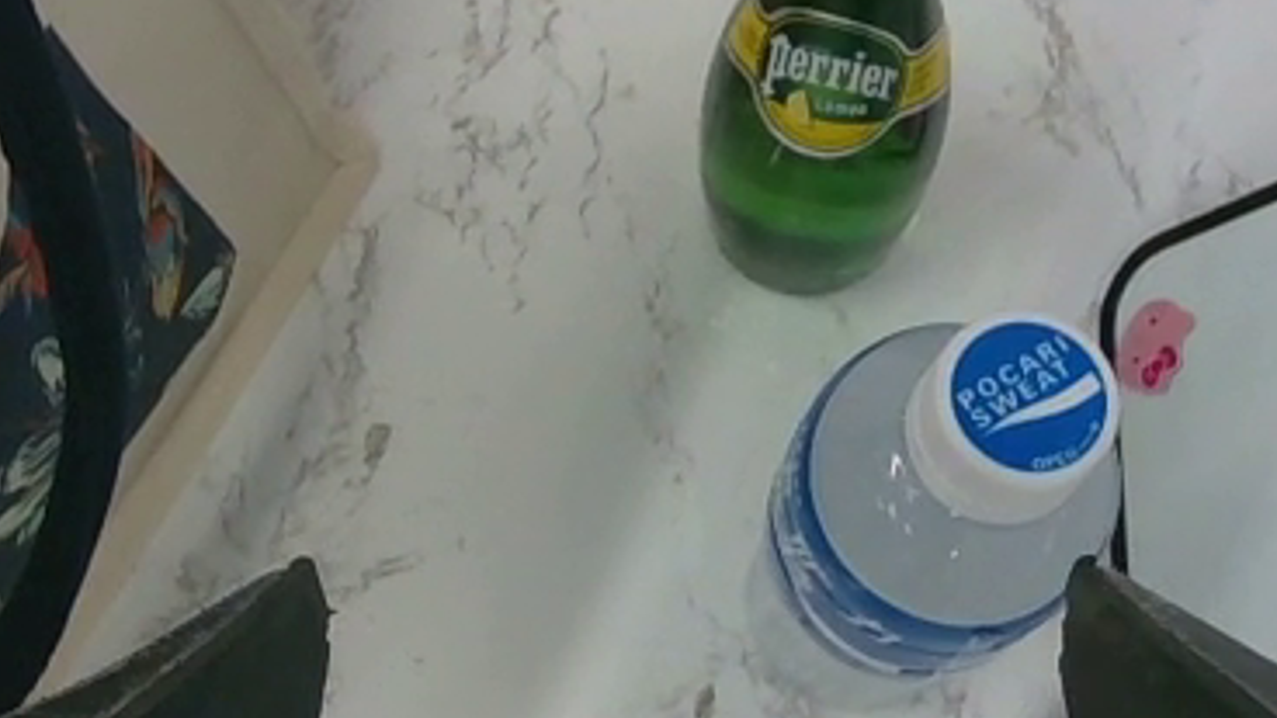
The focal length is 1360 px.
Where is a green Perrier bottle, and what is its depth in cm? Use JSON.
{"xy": [827, 84], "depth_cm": 32.2}
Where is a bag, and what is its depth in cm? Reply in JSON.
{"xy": [15, 137], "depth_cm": 22.8}
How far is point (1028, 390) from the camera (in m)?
0.21
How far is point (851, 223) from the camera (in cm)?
37.5
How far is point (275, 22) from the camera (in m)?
0.37
